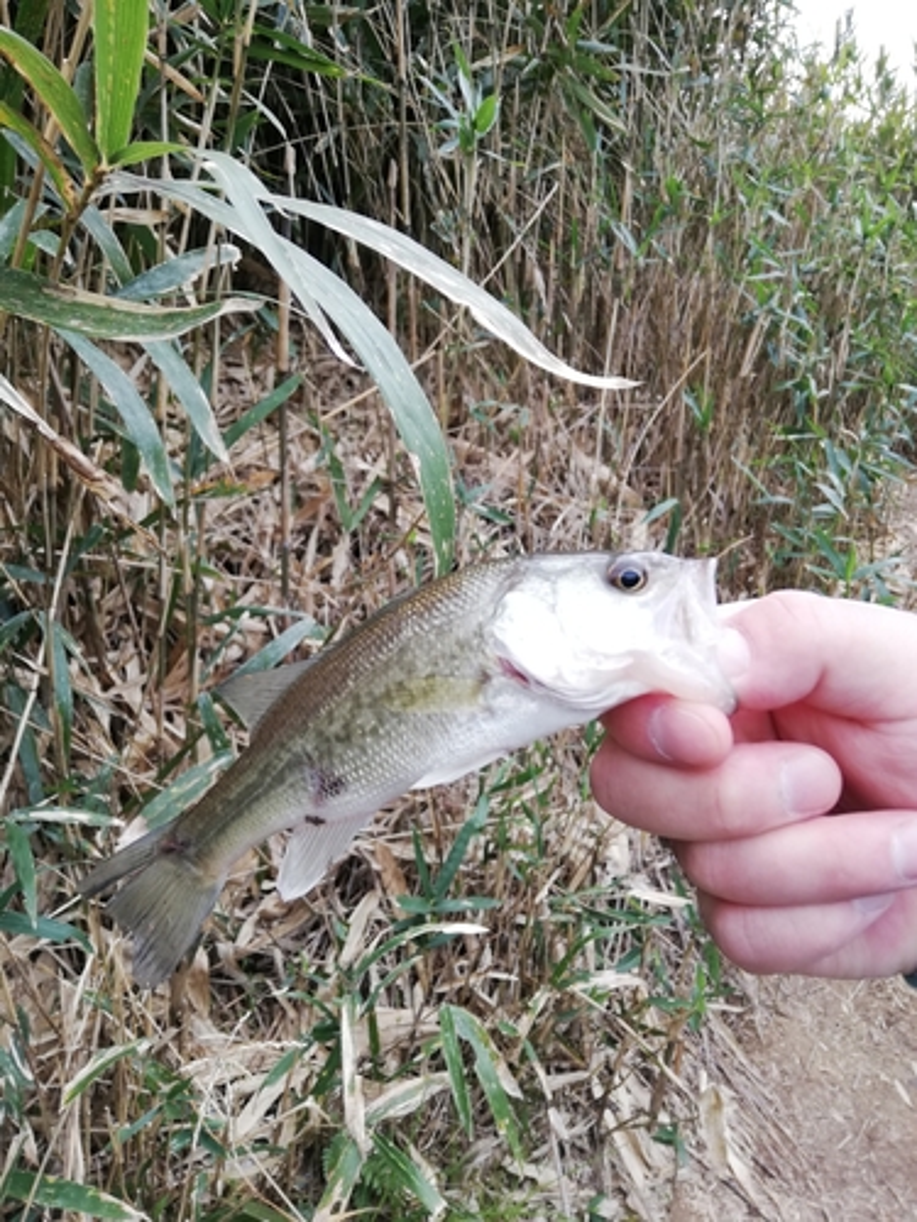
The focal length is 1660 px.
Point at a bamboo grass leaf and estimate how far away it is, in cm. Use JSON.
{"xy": [353, 326], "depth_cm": 50.3}
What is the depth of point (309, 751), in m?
0.548
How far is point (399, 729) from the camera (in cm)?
53.1
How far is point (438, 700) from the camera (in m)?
0.527
